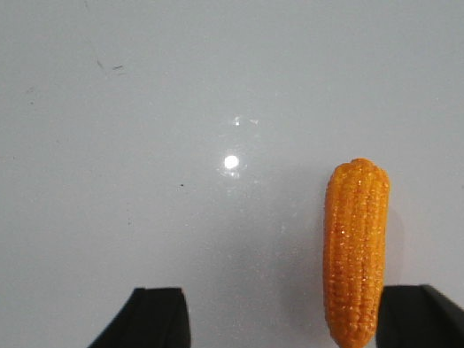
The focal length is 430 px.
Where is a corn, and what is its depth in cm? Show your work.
Location: (359, 185)
Edge pixels: (323, 255), (384, 259)
Size in the image = sqrt((384 - 323)^2 + (259 - 255)^2) = 61 px
Actual size: about 4.1 cm
Depth = focal length * actual size / size in the image = 430 * 4.1 / 61 = 28.9 cm
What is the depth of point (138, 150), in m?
0.401
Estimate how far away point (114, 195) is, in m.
0.384
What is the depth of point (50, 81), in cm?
45.1
